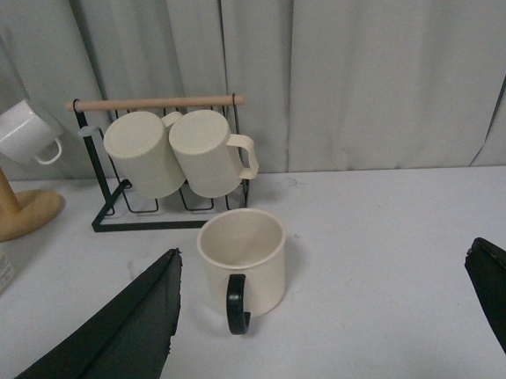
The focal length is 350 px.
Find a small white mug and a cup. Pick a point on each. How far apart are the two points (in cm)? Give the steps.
Small white mug: pixel (135, 139), depth ≈ 41.8 cm
Cup: pixel (241, 242), depth ≈ 43.5 cm
Difference across the image ≈ 17.7 cm
Depth difference = 43.5 - 41.8 = 1.7 cm
Straight-line distance = √(difference across the image² + depth difference²) = √(17.7² + 1.7²) = 17.8 cm
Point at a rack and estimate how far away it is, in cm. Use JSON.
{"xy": [79, 106], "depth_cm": 46.9}
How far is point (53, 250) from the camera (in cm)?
48.1
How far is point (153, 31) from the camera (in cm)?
48.0
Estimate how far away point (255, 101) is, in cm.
54.4
